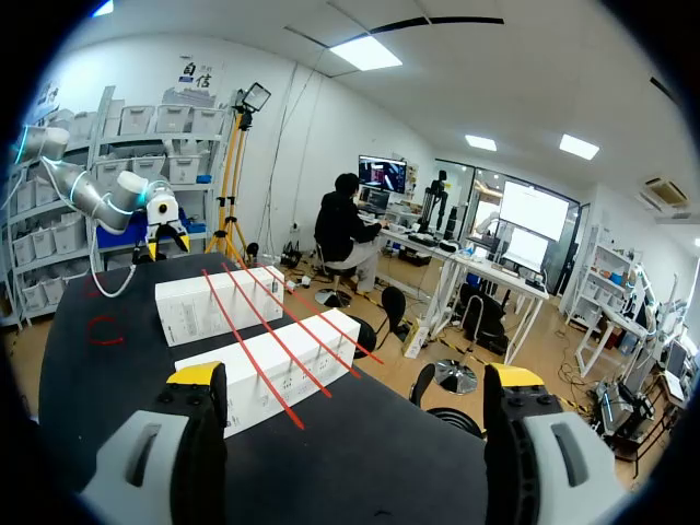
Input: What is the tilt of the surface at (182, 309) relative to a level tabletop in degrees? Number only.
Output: 89
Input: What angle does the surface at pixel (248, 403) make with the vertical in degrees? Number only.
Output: 2
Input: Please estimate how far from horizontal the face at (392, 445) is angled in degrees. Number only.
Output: 0
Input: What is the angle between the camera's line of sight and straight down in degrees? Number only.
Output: 71
